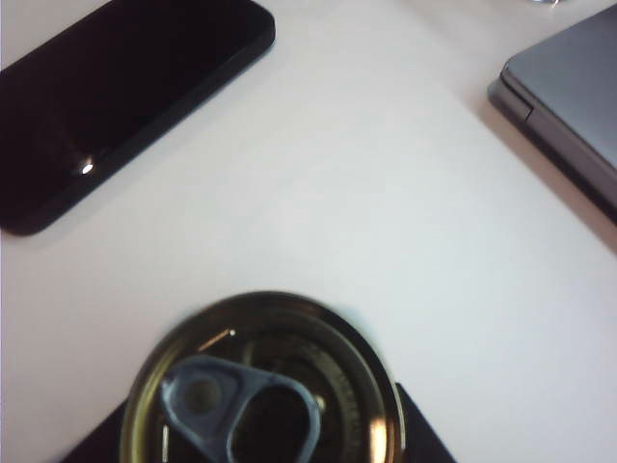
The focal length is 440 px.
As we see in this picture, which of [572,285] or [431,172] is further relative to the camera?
[431,172]

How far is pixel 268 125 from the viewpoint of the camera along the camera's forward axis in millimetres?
210

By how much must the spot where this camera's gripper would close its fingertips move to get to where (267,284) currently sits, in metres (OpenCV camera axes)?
(-0.010, -0.016, 0.078)

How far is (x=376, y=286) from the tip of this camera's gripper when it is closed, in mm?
86

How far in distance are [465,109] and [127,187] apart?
16.3 centimetres

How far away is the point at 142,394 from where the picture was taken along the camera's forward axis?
89mm

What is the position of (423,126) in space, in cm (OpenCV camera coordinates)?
(5.3, -5.0, 21.1)

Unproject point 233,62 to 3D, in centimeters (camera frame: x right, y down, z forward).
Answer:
(-3.9, -8.2, 21.6)

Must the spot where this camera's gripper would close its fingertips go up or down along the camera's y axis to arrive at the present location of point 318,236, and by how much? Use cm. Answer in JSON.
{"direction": "up", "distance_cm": 3.4}

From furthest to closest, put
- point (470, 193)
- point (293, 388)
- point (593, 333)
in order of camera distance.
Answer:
1. point (470, 193)
2. point (593, 333)
3. point (293, 388)

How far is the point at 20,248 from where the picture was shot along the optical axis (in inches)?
7.04

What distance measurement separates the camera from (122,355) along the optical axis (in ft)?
0.526

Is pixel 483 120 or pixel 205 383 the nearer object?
pixel 205 383

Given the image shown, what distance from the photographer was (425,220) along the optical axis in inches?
7.40

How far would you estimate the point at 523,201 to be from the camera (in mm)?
193

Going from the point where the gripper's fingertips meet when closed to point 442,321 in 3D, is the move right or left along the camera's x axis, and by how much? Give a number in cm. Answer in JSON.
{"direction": "right", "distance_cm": 5.8}

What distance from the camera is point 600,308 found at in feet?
0.561

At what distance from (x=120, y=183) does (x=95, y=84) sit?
2.04 inches

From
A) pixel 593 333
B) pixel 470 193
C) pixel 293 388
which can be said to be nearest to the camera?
pixel 293 388

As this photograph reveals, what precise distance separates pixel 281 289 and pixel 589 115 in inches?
5.91

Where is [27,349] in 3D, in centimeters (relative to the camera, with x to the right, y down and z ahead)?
(-10.5, 4.4, 16.1)

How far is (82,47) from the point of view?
0.216m

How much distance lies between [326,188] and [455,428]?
106 mm

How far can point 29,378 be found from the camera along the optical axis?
156 mm

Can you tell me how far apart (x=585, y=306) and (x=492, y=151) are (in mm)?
77

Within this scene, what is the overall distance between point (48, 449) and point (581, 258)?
21.0 centimetres
